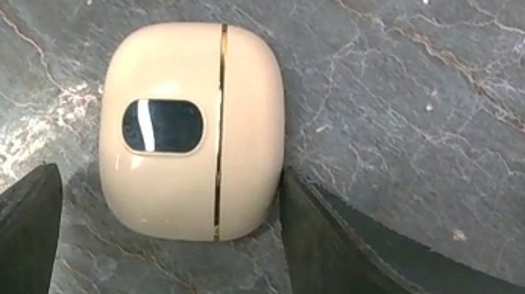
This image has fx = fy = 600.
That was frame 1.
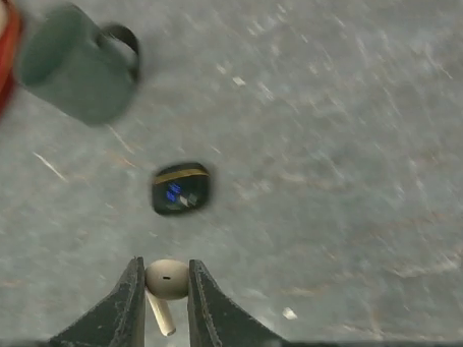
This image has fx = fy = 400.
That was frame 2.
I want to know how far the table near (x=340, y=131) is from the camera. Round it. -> 12 inches
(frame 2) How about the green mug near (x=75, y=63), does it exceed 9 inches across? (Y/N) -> N
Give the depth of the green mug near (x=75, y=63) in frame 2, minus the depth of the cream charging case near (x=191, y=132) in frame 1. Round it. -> 8 inches
